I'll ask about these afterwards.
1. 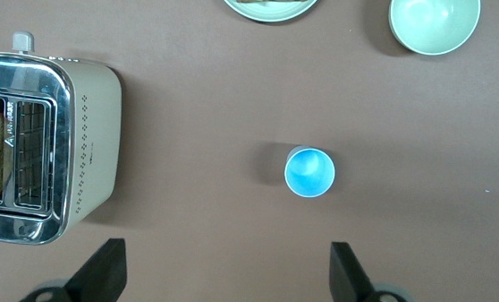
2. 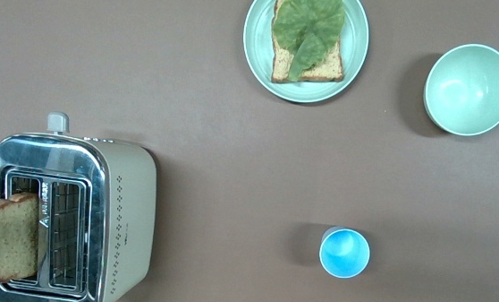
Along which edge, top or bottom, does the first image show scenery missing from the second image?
bottom
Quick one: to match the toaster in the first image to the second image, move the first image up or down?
down
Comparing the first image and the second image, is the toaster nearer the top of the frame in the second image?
no
